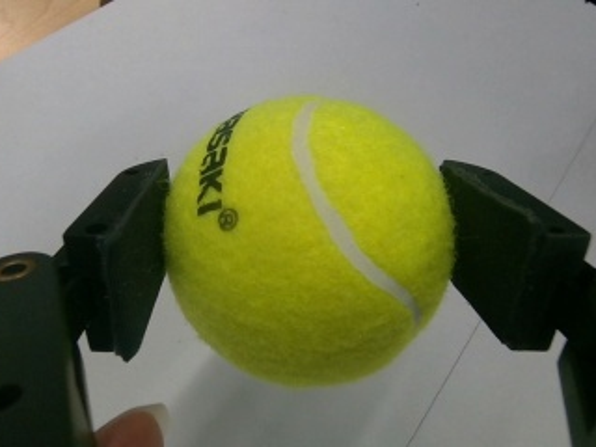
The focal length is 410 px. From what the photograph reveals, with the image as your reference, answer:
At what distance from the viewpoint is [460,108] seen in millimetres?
268

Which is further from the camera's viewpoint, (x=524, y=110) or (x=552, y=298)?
(x=524, y=110)

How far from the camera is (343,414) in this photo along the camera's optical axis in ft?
0.560

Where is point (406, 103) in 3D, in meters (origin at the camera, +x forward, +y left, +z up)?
(0.263, -0.069, 0.077)

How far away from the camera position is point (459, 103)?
0.270 meters

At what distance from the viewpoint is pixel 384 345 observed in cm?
7.3

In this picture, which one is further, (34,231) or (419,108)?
(419,108)

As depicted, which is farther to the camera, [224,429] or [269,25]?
[269,25]

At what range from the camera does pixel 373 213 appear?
0.065 m

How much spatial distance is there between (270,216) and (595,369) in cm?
5.9

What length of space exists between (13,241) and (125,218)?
0.482ft

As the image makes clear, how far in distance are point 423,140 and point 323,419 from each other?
16.8 centimetres

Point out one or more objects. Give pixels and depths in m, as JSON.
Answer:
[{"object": "white counter sheet", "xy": [459, 84], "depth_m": 0.279}]

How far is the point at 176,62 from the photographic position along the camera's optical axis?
249 millimetres

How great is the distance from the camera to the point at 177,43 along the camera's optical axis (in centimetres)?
25.7

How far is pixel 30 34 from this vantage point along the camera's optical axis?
28.0 centimetres

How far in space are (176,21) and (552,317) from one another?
27.6 centimetres

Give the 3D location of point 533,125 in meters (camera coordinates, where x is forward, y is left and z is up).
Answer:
(0.270, -0.153, 0.064)
